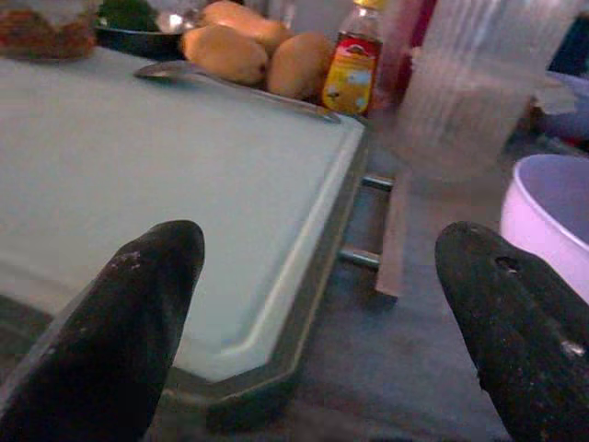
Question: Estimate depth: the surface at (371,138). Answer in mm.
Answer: roughly 314 millimetres

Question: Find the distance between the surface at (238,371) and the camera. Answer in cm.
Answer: roughly 12.7 centimetres

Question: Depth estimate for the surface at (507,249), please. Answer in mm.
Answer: roughly 78 millimetres

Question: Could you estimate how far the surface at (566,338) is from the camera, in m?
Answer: roughly 0.057 metres

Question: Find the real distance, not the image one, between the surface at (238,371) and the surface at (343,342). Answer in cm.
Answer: roughly 5.9 centimetres

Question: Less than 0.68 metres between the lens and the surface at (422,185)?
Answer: yes

